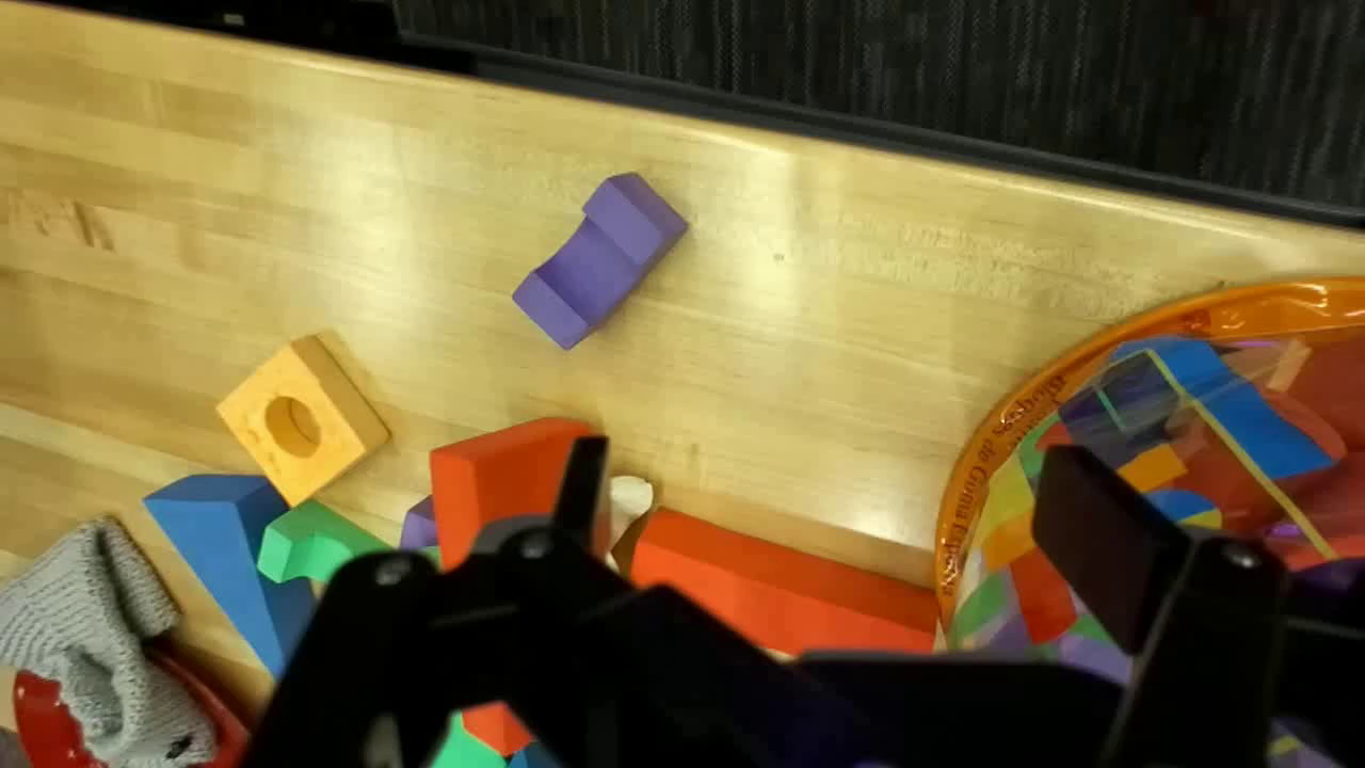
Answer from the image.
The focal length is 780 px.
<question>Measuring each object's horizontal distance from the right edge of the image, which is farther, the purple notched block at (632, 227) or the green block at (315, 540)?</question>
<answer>the green block</answer>
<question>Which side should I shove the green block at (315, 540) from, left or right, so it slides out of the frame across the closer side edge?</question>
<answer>right</answer>
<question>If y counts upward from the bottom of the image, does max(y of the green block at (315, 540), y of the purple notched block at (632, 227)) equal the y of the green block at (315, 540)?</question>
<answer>no</answer>
